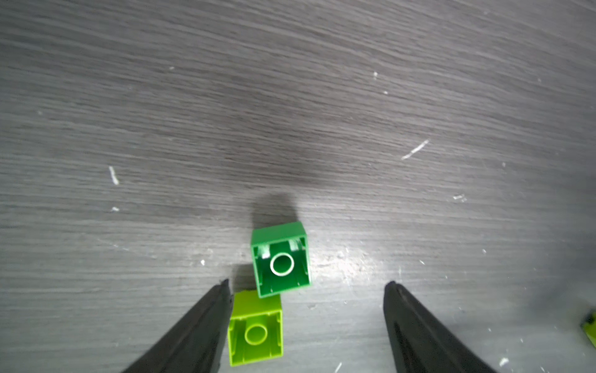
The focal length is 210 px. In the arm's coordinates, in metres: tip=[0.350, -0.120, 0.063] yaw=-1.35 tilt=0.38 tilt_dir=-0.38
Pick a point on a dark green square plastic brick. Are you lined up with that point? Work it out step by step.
Dark green square plastic brick: pixel (280, 258)
Spot straight below the gripper: (292, 263)
Gap right in the picture ~ -0.007 m
Gap up in the picture ~ 0.001 m
Picture right, in the arm's axes = (cos(yaw), sin(yaw)) = (cos(-1.35), sin(-1.35)) = (0.219, -0.976)
Picture up, in the arm's axes = (-sin(yaw), cos(yaw)) = (0.976, 0.219)
Move = gap right * picture right + gap up * picture up = -0.007 * (0.219, -0.976) + 0.001 * (0.976, 0.219) = (-0.001, 0.007) m
New position = tip + move = (0.350, -0.120) + (-0.001, 0.007) = (0.349, -0.113) m
Distance to move = sqrt((-0.001)**2 + 0.007**2) = 0.007 m
Lined up (within 0.02 m)? 0.007 < 0.02, so yes
